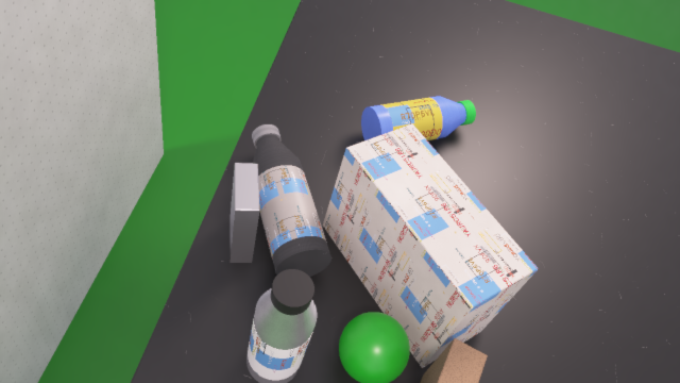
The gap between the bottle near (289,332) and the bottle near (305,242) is 5.1 centimetres.
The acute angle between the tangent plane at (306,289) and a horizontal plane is 0°.
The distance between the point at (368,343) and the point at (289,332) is 8.4 centimetres.
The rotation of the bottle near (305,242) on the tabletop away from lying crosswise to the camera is 73°.
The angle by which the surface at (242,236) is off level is 90°.
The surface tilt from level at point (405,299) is 90°.
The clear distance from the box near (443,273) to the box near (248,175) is 7.5 centimetres.
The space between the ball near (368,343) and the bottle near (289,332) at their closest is 3.0 centimetres.
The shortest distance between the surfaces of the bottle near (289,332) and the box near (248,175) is 7.6 centimetres.
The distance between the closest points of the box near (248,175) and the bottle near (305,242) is 0.6 centimetres.
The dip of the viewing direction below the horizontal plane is 51°.
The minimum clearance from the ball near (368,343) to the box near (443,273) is 1.2 centimetres.
